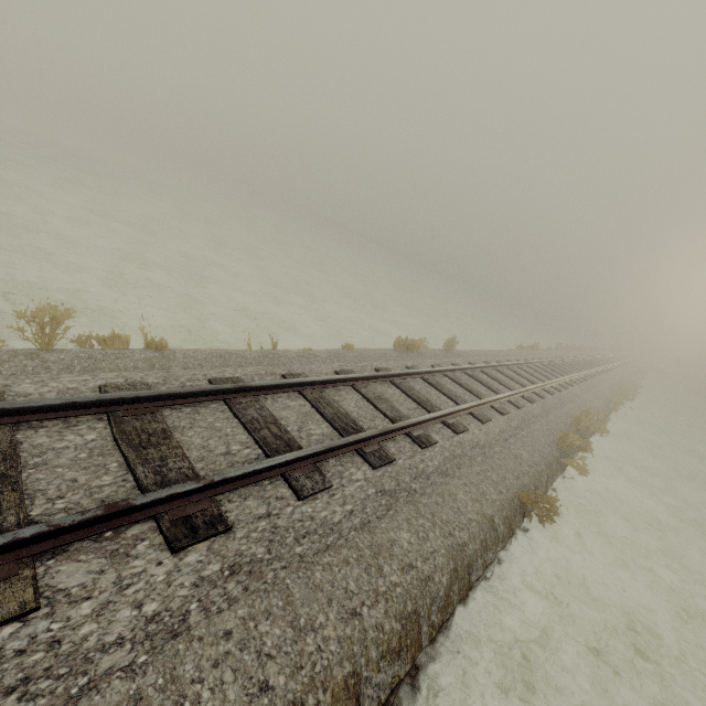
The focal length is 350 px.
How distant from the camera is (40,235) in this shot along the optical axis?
10594mm

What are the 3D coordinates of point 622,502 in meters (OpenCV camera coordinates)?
(8.19, 4.54, 10.72)

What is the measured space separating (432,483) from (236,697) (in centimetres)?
383

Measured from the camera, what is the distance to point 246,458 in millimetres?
4348

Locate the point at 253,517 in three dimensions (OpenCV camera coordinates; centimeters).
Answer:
(-103, 170, 364)

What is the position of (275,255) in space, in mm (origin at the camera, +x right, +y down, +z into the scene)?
(-5084, -6383, 23078)

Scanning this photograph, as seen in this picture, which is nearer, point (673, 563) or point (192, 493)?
point (192, 493)

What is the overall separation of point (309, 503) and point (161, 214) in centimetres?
2070

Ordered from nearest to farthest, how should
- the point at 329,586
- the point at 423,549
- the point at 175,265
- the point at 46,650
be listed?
the point at 46,650 < the point at 329,586 < the point at 423,549 < the point at 175,265

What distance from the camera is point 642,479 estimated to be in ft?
43.4

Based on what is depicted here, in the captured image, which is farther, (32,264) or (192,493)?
(32,264)

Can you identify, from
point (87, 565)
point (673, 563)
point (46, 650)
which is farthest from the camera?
point (673, 563)

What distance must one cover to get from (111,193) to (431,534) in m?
22.6

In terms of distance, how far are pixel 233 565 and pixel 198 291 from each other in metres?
10.7

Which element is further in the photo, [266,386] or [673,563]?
[673,563]

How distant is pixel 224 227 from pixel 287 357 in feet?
64.1

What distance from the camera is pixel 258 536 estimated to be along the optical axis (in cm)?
349

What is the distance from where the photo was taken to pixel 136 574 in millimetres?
2777

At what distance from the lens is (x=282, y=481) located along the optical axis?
4250 millimetres

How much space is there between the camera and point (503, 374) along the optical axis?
44.2ft
